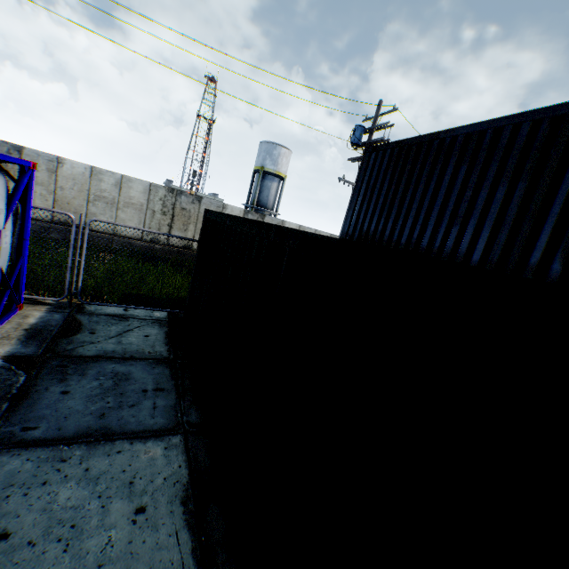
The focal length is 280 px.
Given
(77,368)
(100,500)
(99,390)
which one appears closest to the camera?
(100,500)

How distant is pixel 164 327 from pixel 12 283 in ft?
9.56

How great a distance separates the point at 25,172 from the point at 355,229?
767 centimetres

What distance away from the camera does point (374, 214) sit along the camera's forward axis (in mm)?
7891

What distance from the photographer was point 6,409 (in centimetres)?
352

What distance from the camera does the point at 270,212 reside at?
34844mm

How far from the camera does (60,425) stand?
350 centimetres

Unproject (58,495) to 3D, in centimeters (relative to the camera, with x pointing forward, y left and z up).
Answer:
(273, 217, -203)

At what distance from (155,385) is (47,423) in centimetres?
144

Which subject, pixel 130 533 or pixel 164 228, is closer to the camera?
pixel 130 533

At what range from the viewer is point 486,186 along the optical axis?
533 cm

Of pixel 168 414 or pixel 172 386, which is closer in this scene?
pixel 168 414

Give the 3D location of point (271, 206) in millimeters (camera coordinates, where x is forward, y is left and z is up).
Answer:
(35438, 1606, 9690)

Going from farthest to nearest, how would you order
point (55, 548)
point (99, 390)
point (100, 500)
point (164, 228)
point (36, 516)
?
point (164, 228), point (99, 390), point (100, 500), point (36, 516), point (55, 548)

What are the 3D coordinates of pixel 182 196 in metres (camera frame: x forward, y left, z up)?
(14.73, 5.27, 4.53)

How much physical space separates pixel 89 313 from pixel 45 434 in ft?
12.8

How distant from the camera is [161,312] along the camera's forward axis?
307 inches

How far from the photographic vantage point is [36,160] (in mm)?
12070

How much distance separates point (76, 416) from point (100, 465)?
3.02ft

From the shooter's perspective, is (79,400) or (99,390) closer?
(79,400)

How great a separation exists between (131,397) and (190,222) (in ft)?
40.5

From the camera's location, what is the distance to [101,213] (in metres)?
13.5

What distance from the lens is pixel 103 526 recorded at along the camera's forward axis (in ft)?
8.46
